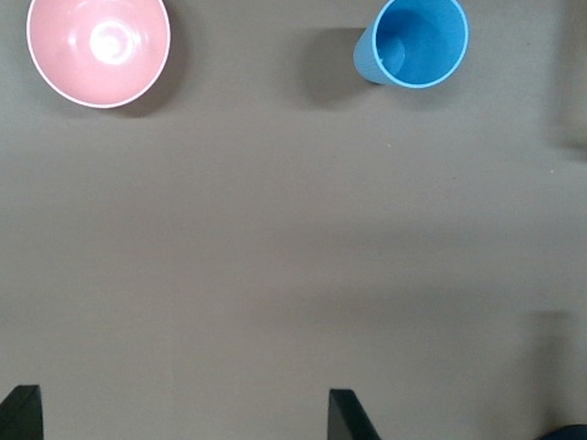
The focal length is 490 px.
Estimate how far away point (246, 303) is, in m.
0.564
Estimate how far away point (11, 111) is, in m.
0.522
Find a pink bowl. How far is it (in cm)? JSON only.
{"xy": [97, 25], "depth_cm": 49.5}
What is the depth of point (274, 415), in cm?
59.1
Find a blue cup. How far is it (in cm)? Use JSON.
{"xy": [412, 47], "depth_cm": 49.6}
